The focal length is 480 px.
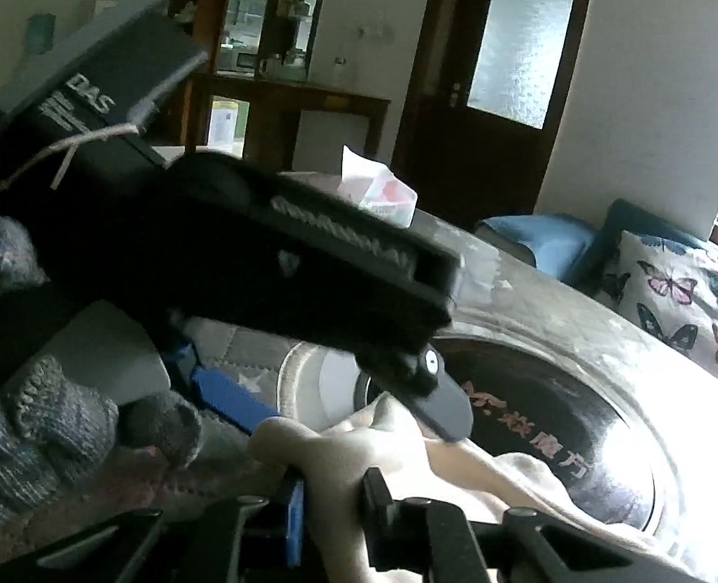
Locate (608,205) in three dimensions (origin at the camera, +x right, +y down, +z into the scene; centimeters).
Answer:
(102.5, -38.6, 177.5)

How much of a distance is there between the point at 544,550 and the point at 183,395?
17.8cm

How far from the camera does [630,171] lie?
1697 millimetres

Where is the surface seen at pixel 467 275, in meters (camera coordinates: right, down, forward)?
(0.125, -0.020, 0.545)

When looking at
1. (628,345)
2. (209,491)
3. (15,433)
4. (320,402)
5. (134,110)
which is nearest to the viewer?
(15,433)

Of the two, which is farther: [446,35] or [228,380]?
[446,35]

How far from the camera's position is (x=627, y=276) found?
139.0cm

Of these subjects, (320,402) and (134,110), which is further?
(320,402)

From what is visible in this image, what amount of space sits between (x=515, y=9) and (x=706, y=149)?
4.158ft

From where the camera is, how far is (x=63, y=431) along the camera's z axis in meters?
0.100

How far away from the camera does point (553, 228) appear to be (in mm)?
1488

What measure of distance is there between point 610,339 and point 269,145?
2.896 metres

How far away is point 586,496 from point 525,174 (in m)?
2.132

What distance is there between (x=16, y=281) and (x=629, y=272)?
1617 mm

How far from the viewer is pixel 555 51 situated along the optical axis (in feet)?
6.923

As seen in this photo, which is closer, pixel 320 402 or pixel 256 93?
pixel 320 402

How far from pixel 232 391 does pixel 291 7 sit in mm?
3475

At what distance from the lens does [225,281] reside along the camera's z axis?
0.396 feet

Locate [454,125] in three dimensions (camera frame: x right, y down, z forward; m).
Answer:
(0.507, -0.890, 2.412)

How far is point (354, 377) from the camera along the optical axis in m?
0.328

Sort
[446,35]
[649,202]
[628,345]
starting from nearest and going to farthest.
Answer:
[628,345] < [649,202] < [446,35]

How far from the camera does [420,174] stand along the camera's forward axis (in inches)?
101.57

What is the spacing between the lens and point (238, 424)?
0.217m
